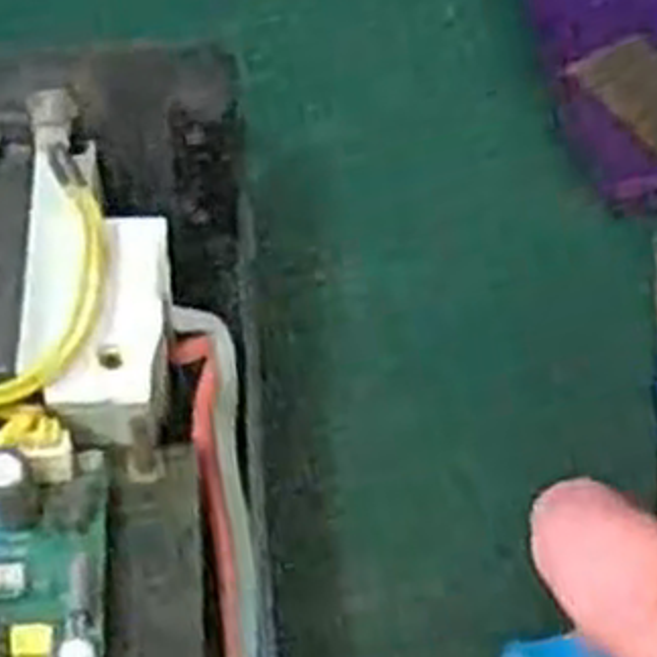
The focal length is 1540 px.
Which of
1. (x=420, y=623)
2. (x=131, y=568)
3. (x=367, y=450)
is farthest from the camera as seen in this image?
(x=367, y=450)

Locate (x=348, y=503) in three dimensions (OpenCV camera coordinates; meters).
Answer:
(0.005, 0.042, 0.375)

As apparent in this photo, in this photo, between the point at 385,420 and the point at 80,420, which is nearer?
the point at 80,420

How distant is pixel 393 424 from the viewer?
15.50 inches

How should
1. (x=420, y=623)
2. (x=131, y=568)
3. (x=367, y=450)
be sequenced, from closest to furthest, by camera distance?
(x=131, y=568)
(x=420, y=623)
(x=367, y=450)

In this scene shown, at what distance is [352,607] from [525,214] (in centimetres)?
14.2

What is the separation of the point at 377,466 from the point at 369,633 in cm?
4.9

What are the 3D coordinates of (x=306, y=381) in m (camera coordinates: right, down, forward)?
(-0.006, 0.014, 0.400)

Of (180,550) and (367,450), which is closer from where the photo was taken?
(180,550)

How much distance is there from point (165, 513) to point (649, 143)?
0.736 feet

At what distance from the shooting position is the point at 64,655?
0.254 meters

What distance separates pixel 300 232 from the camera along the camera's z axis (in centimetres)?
43.2

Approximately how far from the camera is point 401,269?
427 millimetres

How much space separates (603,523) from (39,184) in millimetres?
139

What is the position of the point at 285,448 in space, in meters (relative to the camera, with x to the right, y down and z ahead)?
(-0.011, 0.030, 0.384)

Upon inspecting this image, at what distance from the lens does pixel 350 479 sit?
0.380 m

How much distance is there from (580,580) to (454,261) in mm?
203

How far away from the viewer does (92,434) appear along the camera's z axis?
290mm

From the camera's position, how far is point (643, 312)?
0.425 meters

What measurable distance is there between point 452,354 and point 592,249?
5.8 cm

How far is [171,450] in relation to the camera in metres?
0.303

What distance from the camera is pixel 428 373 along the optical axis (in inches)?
15.95

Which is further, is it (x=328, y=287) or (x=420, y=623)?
(x=328, y=287)
